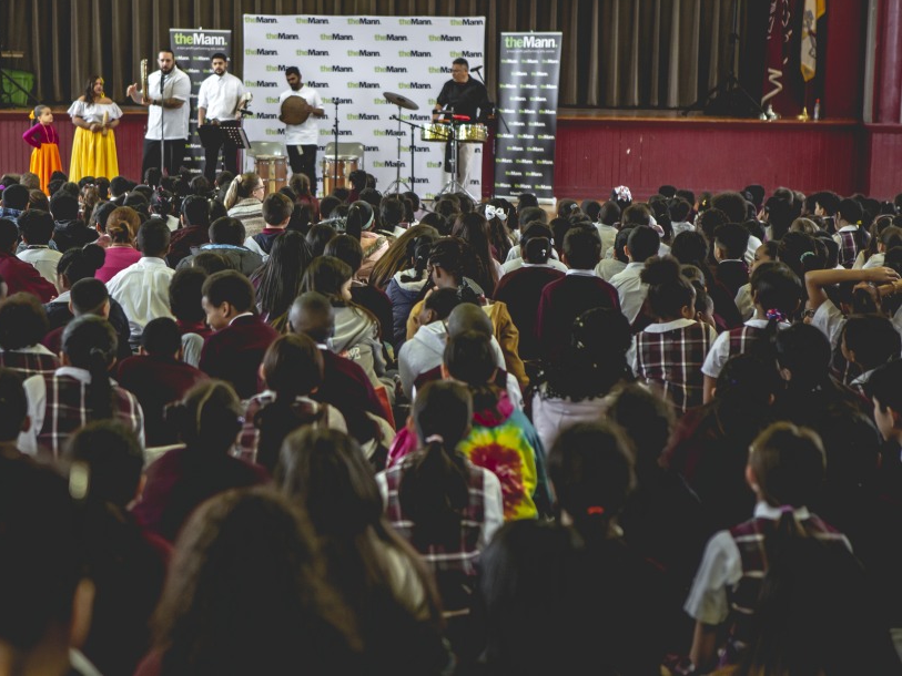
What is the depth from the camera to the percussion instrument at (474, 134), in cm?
1336.7
